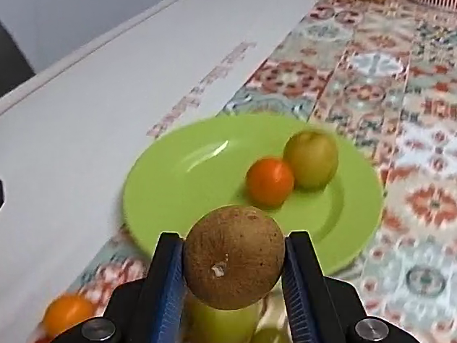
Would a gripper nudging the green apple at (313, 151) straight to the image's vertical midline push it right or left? Left
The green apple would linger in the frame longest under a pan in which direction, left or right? Right
